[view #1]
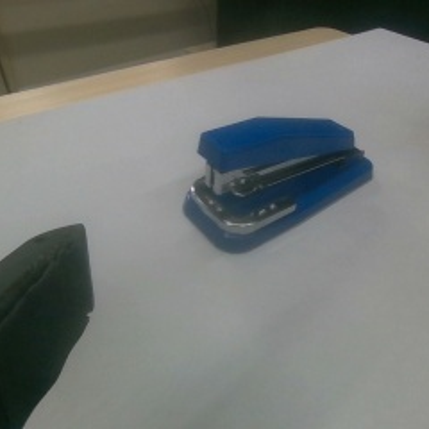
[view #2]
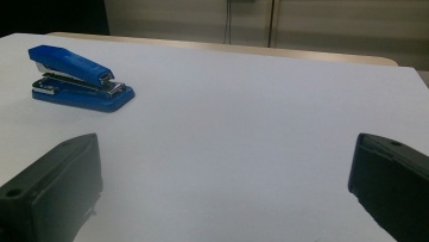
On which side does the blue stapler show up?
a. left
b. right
a.
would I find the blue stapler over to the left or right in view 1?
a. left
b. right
b.
